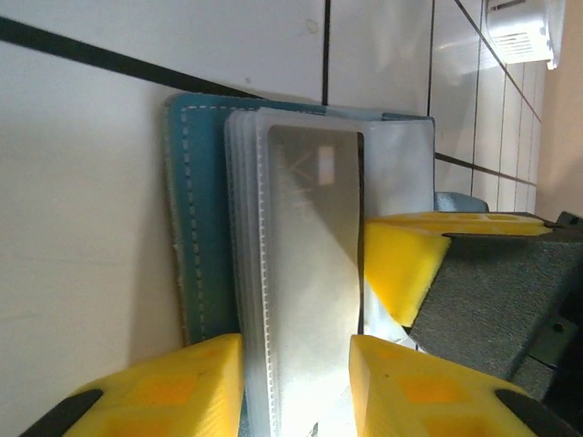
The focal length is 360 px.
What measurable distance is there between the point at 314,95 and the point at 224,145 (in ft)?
0.159

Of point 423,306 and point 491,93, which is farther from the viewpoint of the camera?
point 491,93

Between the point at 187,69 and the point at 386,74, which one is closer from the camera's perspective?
the point at 187,69

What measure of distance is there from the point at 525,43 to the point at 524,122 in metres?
0.201

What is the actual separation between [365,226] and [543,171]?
0.628 metres

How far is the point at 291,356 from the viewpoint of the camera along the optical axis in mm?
97

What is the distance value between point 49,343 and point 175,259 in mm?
29

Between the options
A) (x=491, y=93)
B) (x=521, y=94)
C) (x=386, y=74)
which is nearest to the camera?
(x=386, y=74)

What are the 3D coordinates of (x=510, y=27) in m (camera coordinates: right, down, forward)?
(0.167, -0.146, 0.269)

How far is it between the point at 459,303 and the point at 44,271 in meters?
0.107

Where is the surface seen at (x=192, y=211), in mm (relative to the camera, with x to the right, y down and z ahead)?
(-22, -2, 83)

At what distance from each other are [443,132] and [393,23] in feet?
0.272

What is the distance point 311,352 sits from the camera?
0.103 meters

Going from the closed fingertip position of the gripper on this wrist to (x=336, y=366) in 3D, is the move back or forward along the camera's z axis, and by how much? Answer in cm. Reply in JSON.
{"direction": "forward", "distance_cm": 2.0}

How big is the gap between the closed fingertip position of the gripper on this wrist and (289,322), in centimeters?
0.8

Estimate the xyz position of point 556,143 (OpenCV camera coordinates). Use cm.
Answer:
(44.5, -12.9, 59.6)

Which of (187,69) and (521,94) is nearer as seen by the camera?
(187,69)

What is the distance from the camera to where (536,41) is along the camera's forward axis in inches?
10.70

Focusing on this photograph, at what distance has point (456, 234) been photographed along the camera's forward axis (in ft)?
0.357

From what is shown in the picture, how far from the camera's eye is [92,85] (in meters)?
0.069

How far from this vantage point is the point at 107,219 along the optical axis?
72 millimetres

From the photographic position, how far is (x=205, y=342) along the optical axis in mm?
84

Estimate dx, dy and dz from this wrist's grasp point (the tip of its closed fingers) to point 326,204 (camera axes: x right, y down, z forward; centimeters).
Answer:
(0.9, -3.9, 1.2)

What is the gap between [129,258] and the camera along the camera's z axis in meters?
0.076

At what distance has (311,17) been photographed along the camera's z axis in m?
0.117

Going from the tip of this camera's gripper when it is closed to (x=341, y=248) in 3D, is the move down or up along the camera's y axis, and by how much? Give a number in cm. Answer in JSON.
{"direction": "up", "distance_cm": 2.5}

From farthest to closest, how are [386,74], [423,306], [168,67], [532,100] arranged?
[532,100] → [386,74] → [423,306] → [168,67]
